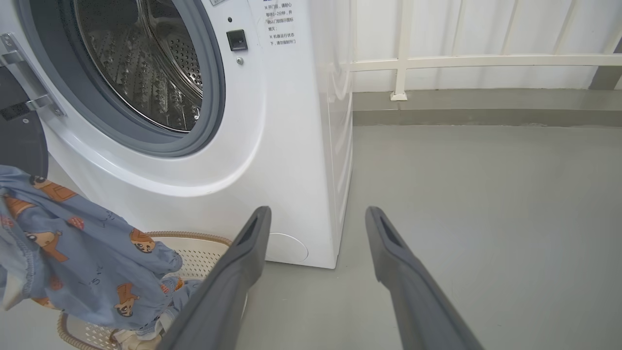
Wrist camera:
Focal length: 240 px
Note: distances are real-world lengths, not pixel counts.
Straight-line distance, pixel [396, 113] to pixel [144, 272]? About 0.880 m apart.
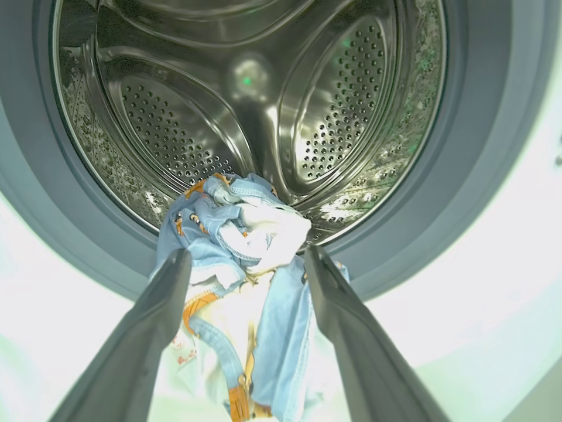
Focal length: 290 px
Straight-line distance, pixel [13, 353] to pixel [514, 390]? About 0.434 m apart.
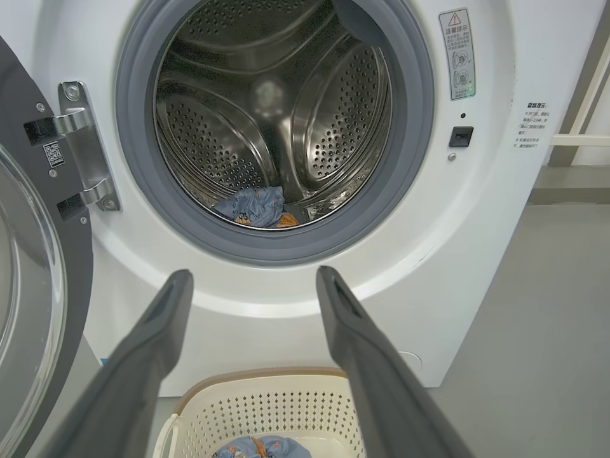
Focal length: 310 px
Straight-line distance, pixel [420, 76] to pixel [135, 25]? About 0.260 m apart.
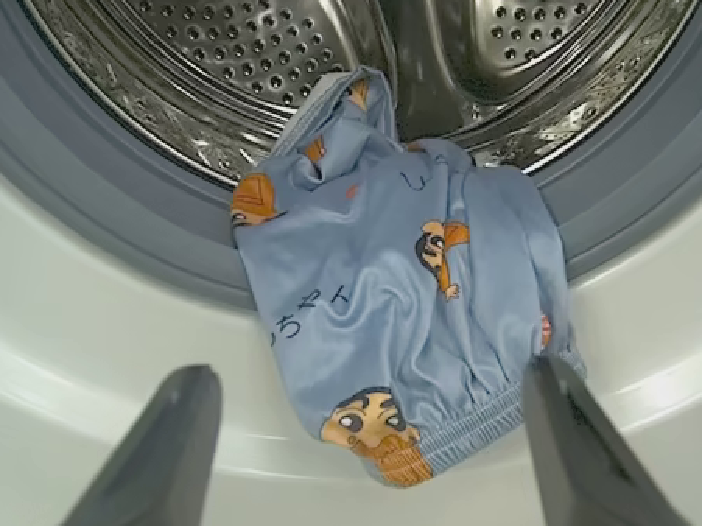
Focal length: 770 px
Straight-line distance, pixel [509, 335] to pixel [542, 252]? About 0.036 m apart.
